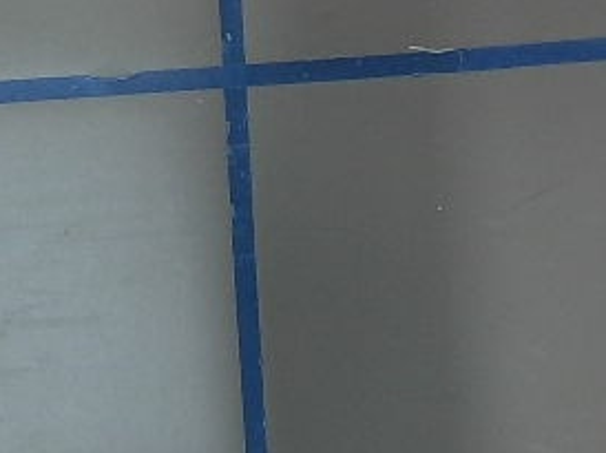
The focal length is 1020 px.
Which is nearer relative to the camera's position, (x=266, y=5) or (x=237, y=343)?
(x=266, y=5)

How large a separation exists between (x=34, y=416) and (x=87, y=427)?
2.5 centimetres

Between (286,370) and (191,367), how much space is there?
43 millimetres

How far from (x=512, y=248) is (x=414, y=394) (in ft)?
0.26

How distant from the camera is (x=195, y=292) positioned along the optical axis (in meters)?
0.46

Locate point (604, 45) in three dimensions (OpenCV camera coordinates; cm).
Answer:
(12.9, -7.9, 45.6)

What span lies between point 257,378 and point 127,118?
133mm

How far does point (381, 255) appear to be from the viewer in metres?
0.47

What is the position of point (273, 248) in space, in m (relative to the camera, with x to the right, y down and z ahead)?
(-0.014, 0.010, 0.460)

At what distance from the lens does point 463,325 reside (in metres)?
0.48

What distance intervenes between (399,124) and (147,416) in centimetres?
17.5

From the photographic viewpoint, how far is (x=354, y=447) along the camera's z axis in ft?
1.59

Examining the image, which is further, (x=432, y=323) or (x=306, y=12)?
(x=432, y=323)

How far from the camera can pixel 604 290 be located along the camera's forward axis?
0.48 meters

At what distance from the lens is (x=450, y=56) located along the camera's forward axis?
0.45m

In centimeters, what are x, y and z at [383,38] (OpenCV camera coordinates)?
(3.5, -8.2, 44.6)

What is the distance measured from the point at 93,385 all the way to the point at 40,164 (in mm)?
105

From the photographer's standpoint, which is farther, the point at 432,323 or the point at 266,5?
the point at 432,323

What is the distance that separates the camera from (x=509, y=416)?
0.49 metres

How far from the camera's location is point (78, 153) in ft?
1.45

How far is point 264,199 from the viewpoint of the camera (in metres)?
0.46
